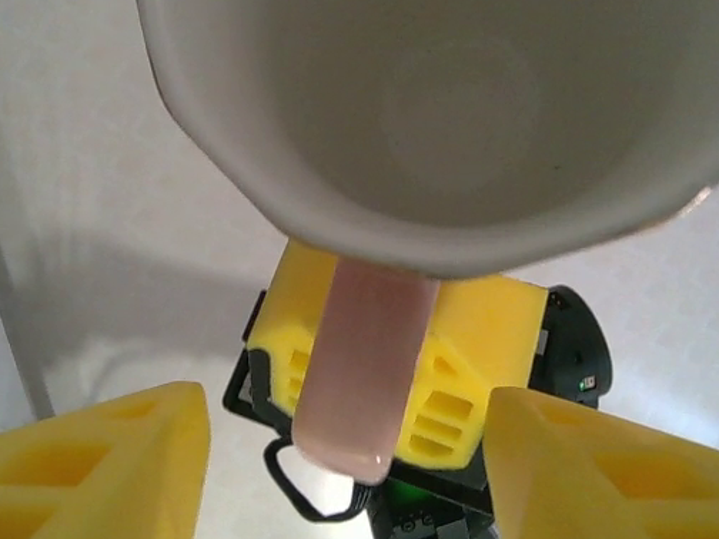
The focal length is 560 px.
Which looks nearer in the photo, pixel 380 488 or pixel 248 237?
pixel 380 488

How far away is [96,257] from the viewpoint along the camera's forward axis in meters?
0.650

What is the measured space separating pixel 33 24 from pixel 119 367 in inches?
16.24

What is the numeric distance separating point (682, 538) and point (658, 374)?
76.8 cm

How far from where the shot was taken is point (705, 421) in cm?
75.1

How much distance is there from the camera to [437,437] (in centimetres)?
13.2

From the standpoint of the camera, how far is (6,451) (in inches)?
2.65

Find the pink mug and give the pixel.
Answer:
[460, 86]

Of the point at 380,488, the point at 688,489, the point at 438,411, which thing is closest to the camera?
the point at 688,489

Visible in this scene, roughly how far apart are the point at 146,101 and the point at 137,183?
0.096m

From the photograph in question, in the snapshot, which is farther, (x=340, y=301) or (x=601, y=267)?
(x=601, y=267)

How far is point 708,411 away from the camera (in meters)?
0.750

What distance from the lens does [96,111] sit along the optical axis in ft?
2.071

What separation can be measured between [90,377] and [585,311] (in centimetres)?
59.9

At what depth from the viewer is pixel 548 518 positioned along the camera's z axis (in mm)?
69

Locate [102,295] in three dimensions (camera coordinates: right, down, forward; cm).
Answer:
(-30.6, 3.1, 65.5)

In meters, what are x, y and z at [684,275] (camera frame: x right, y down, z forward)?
(0.416, 0.008, 0.725)

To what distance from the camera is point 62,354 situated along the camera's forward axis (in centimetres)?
65.8
